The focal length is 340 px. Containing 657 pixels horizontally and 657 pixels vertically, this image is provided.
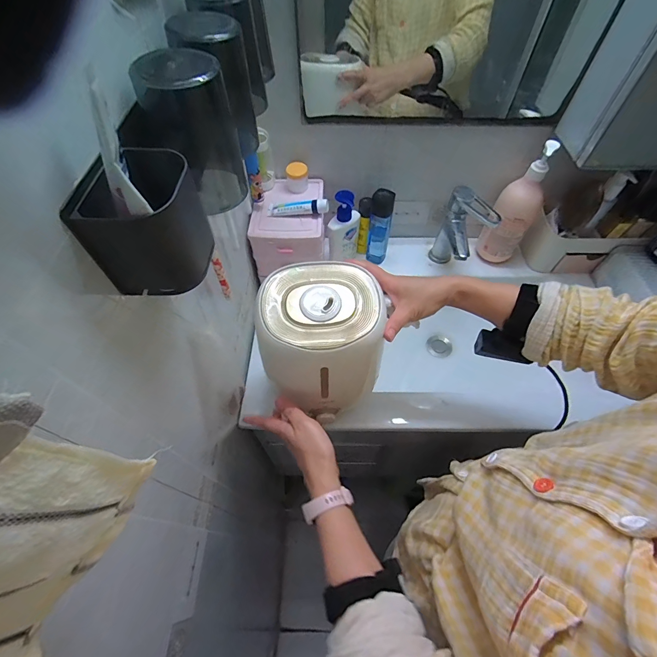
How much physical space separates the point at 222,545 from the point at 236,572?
9.3cm

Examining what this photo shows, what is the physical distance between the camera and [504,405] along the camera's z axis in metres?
0.70

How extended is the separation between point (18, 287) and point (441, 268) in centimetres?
73.4

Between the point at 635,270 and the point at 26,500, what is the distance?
88.4cm

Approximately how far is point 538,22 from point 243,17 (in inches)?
75.21

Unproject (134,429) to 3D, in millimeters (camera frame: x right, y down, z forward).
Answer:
(-157, 82, 277)

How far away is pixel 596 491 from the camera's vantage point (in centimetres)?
24.7

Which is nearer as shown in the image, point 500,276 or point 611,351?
point 611,351

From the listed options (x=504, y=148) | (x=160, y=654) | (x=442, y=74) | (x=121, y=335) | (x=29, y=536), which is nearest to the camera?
(x=29, y=536)

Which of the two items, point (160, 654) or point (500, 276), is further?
point (500, 276)

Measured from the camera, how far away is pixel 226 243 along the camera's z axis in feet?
1.64

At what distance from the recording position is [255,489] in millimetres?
1146

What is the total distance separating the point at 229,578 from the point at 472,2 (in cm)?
171.3

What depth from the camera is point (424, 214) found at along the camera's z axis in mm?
772

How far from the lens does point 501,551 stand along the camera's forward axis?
270 millimetres

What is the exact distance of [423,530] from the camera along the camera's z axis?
43.9 cm

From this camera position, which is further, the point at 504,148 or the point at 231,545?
the point at 231,545

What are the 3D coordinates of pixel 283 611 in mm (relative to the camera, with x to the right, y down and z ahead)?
(-143, 893, 1080)

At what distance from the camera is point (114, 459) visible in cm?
16.0

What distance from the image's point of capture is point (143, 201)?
0.654ft

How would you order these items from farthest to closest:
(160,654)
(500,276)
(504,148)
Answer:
(500,276), (504,148), (160,654)

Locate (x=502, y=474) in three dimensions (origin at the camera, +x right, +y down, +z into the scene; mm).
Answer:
(171, 144, 337)

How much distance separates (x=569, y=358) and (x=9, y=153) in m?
0.50
